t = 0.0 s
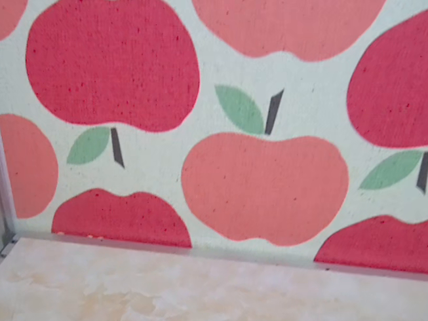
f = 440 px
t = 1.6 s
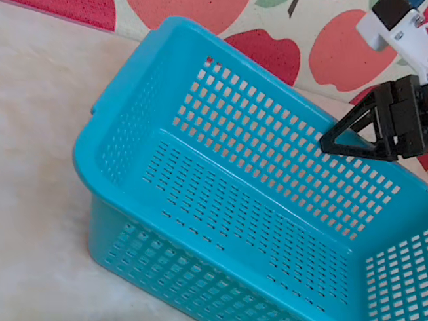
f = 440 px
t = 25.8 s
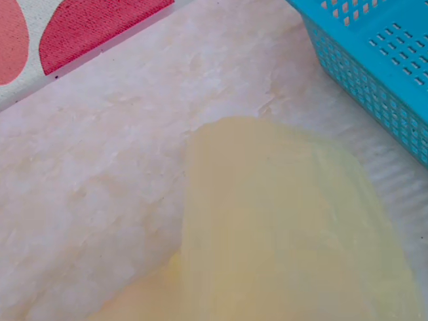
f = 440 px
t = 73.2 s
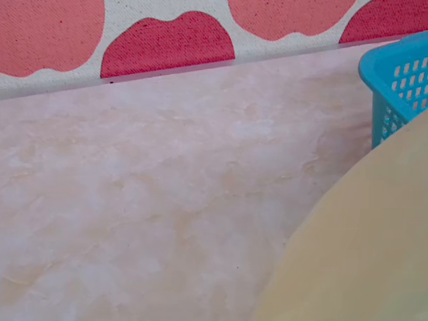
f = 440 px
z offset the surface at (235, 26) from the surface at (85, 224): 19.8 cm
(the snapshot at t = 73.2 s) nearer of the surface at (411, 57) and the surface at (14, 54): The surface at (411, 57)
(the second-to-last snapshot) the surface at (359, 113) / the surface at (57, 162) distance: 30.9 cm
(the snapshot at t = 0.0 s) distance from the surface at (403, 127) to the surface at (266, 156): 14.1 cm
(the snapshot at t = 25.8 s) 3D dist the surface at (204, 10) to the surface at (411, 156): 28.3 cm
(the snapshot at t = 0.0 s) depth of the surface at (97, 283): 45.1 cm
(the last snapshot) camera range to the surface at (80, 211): 43.3 cm
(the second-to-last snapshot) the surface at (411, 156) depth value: 39.0 cm
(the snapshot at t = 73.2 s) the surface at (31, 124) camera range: 51.7 cm
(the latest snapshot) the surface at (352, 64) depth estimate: 60.6 cm
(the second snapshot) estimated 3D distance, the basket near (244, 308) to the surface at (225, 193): 19.1 cm
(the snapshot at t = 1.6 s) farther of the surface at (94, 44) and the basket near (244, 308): The surface at (94, 44)
